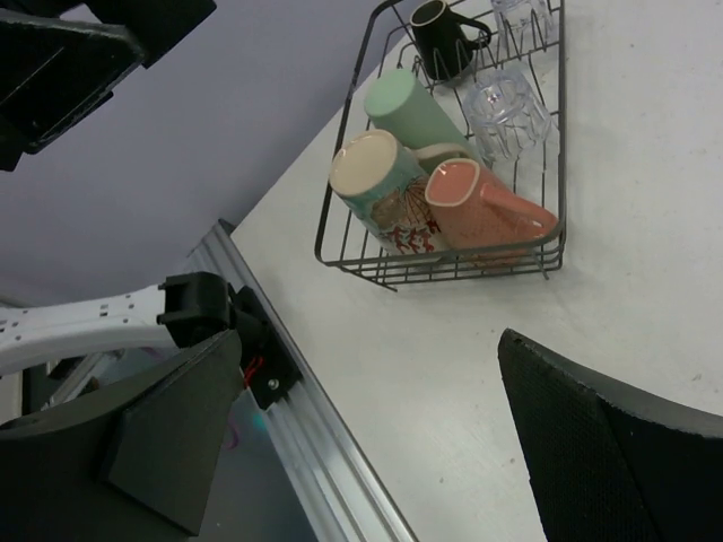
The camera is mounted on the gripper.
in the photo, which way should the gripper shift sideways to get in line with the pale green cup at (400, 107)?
right
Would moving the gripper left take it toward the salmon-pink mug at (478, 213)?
No
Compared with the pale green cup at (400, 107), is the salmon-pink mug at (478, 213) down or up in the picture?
down
